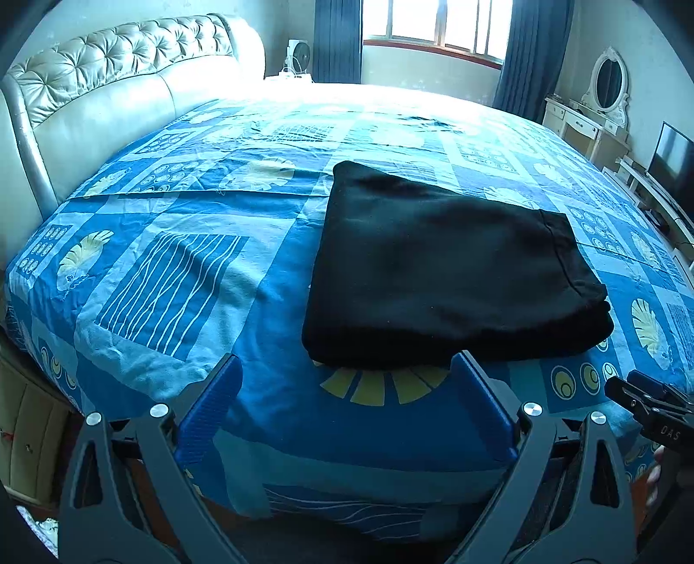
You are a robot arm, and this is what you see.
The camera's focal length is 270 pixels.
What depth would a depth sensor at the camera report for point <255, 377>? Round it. 18 centimeters
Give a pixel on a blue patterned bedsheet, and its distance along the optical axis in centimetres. <174, 269>, 25 centimeters
